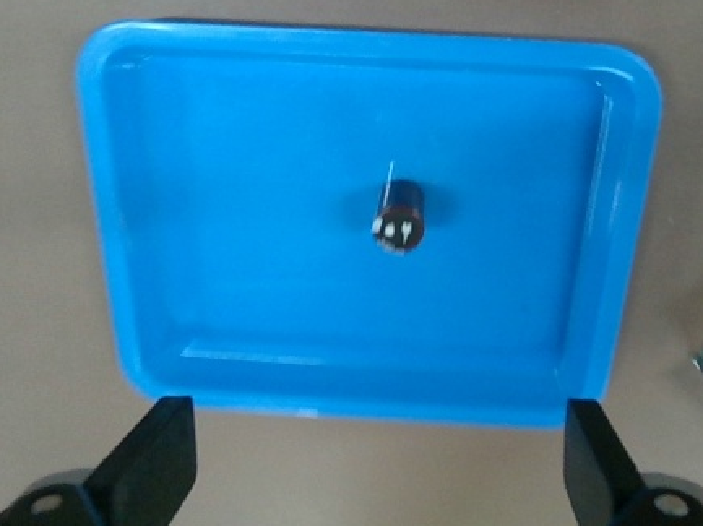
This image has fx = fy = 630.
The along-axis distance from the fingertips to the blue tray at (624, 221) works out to 22.4cm.
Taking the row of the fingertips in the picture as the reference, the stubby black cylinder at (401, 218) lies above it.
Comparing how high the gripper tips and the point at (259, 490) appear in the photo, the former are higher.
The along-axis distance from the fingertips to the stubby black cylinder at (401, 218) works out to 20.3cm.
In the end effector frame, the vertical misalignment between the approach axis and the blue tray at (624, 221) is 2.7cm up.
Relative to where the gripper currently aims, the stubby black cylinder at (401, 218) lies 0.0cm right and 3.1cm up.
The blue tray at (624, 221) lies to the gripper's right.
